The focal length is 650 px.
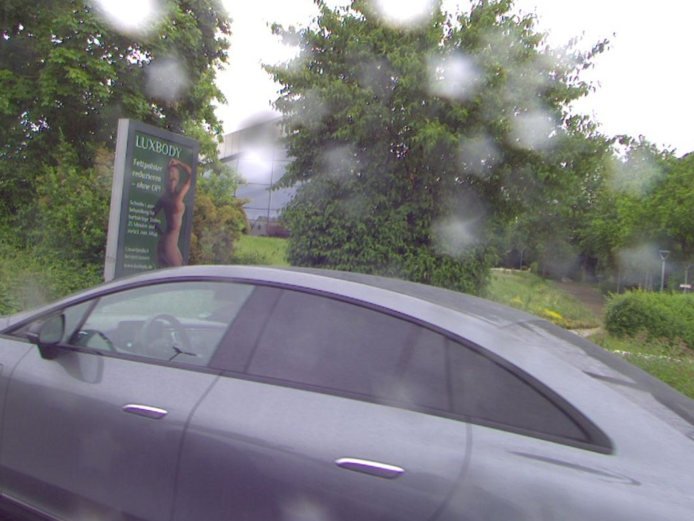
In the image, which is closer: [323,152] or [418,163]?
[418,163]

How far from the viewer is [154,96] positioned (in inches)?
511

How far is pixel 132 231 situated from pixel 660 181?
42.0m

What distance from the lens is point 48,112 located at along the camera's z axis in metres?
10.4

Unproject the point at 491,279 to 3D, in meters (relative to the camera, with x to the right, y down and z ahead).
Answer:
(1.79, 0.23, 8.36)

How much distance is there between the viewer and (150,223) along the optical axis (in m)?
8.37

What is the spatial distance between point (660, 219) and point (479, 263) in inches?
1485

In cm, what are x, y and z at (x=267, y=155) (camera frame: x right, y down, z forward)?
(-761, -963, 6196)

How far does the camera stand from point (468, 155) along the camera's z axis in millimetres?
7374

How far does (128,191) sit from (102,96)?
8.27ft

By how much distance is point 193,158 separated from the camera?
902cm

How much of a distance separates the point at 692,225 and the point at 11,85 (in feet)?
123

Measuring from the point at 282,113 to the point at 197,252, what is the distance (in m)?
3.18

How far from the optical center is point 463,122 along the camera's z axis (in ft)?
22.0

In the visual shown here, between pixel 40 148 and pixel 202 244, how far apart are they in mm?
3251

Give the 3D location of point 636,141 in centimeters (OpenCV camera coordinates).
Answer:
(313, -124, 744)

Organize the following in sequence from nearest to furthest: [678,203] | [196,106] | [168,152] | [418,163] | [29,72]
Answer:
1. [418,163]
2. [168,152]
3. [29,72]
4. [196,106]
5. [678,203]

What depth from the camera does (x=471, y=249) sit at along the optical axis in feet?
26.1

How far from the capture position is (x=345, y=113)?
701 cm

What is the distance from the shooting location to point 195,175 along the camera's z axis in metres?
9.07

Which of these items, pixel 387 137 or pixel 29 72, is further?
pixel 29 72

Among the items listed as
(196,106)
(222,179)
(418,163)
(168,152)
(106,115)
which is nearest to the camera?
(418,163)
